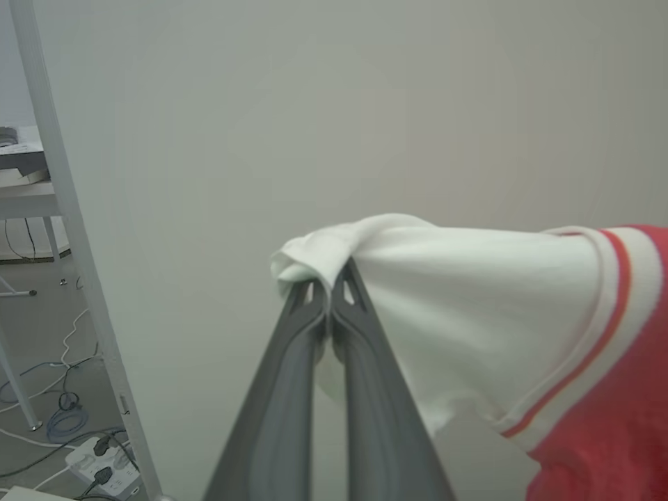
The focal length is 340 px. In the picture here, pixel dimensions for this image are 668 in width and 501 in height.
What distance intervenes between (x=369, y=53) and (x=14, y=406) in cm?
149.2

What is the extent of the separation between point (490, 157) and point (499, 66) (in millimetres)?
85

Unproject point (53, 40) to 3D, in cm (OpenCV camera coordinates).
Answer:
(-28.2, -21.2, 31.0)

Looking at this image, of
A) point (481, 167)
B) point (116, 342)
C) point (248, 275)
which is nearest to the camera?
point (481, 167)

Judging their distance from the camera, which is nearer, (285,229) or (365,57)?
(365,57)

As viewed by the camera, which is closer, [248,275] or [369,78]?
[369,78]

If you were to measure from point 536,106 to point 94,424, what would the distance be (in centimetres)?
133.4

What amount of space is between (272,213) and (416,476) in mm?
345

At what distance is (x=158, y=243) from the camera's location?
396 mm

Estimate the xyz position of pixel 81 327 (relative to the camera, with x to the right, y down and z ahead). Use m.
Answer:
(-1.202, 0.368, 1.545)

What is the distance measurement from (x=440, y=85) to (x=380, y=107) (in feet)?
0.194

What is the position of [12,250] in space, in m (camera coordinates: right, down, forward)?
(-2.210, 0.001, 2.163)

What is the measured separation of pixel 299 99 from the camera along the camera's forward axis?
33.1 cm

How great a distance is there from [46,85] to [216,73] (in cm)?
18.6

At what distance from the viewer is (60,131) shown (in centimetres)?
34.7

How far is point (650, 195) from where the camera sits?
1.170 ft

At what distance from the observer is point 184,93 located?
33.0 cm

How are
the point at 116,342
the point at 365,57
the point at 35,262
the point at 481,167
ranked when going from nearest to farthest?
the point at 365,57, the point at 481,167, the point at 116,342, the point at 35,262

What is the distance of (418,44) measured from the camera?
31.3 cm

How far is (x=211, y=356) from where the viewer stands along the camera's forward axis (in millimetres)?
451

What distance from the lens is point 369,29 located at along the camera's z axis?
0.308 metres

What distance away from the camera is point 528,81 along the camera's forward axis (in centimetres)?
32.3

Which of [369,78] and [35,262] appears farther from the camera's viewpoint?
[35,262]
